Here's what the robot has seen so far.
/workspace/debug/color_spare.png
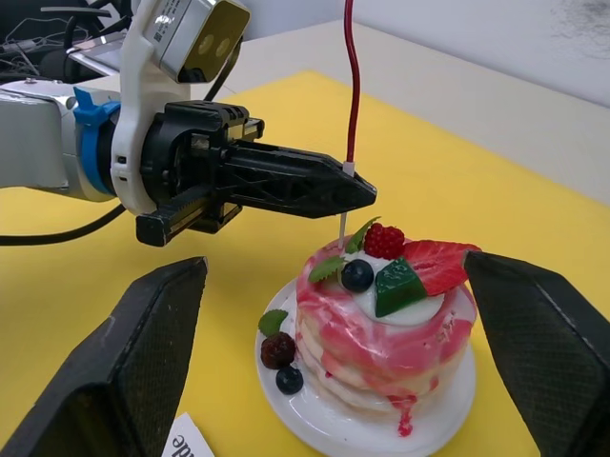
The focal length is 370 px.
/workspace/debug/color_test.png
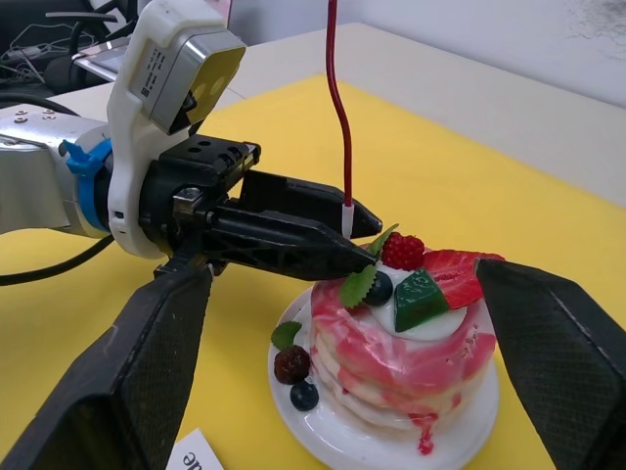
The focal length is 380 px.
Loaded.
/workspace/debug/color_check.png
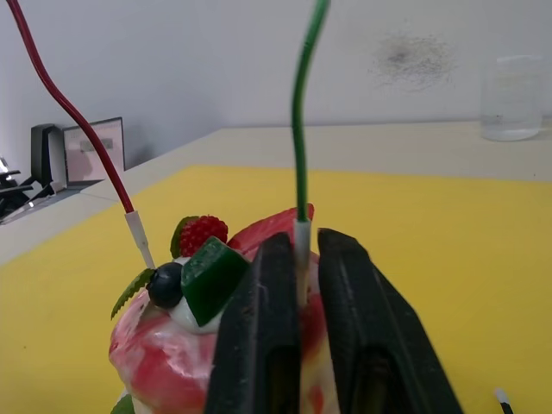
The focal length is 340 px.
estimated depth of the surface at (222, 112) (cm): 86.0
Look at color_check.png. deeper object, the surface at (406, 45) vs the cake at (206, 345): surface at (406, 45)
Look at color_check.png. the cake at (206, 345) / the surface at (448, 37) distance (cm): 58.5
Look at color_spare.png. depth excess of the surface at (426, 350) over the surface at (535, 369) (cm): 8.8
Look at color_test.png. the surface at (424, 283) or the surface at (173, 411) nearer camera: surface at (173, 411)
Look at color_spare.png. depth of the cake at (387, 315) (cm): 16.3
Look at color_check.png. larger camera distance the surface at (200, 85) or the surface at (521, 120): surface at (200, 85)
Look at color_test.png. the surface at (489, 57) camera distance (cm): 63.3
